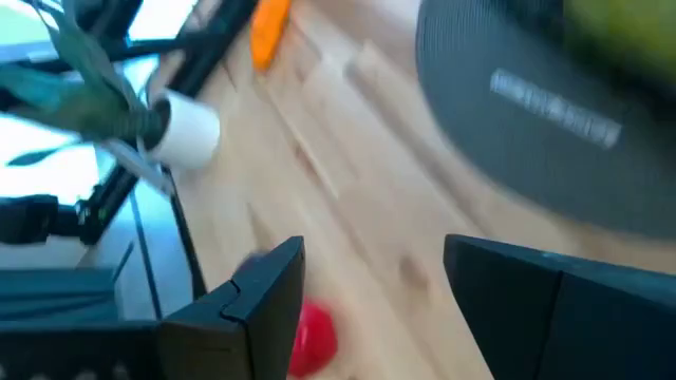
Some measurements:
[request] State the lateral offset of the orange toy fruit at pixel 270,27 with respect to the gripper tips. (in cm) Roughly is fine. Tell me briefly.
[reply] About 11 cm left, I think.
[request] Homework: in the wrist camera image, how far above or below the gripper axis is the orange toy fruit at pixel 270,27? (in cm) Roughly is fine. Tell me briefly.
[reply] About 10 cm up.
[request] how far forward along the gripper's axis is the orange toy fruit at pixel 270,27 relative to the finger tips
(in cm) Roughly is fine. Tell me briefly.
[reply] 39 cm along the approach axis.
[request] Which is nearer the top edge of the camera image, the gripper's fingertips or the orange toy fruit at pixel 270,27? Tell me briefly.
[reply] The orange toy fruit at pixel 270,27 is closer to the top edge than the gripper's fingertips.
